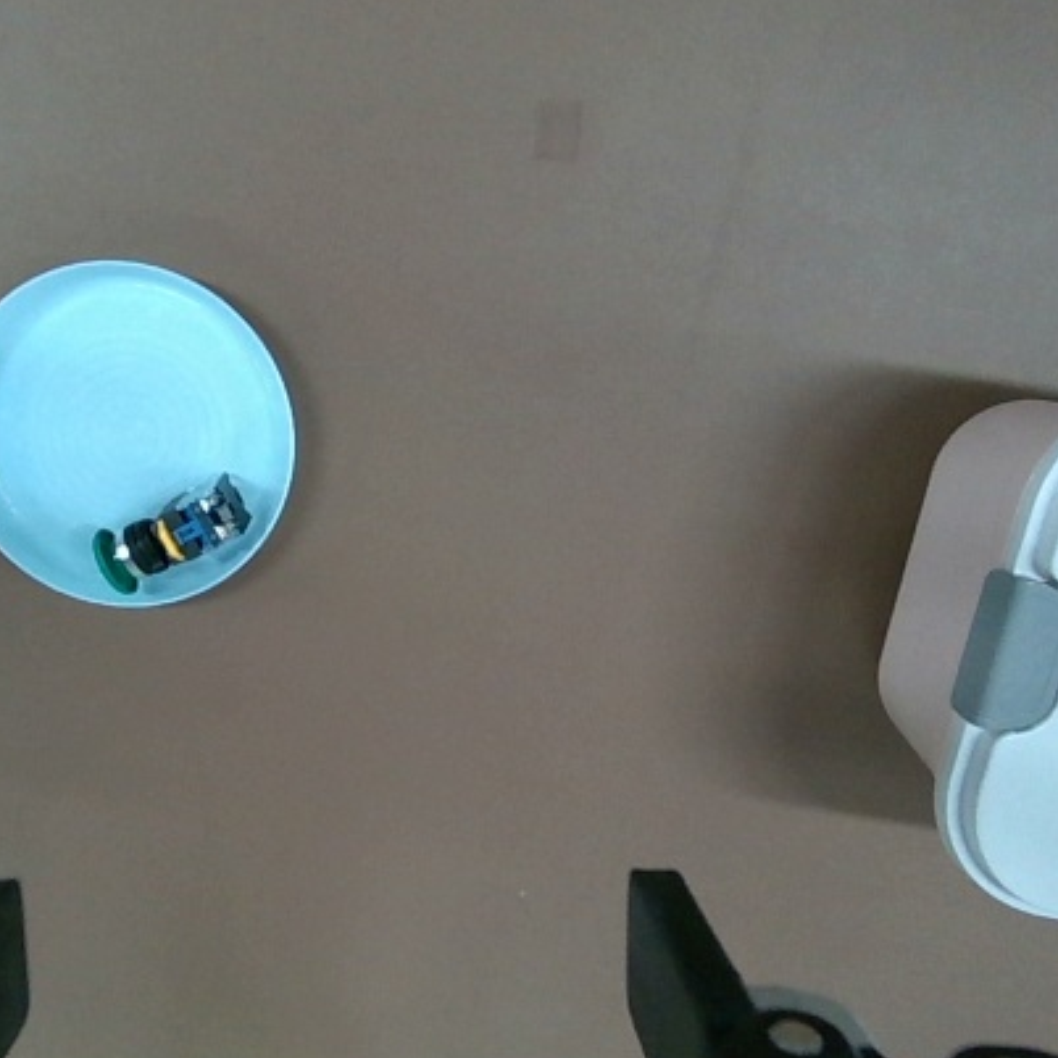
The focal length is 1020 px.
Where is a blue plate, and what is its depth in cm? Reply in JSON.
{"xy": [125, 427], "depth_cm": 55.0}
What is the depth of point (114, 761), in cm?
59.8
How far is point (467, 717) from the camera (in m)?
0.59
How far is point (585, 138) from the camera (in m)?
0.51
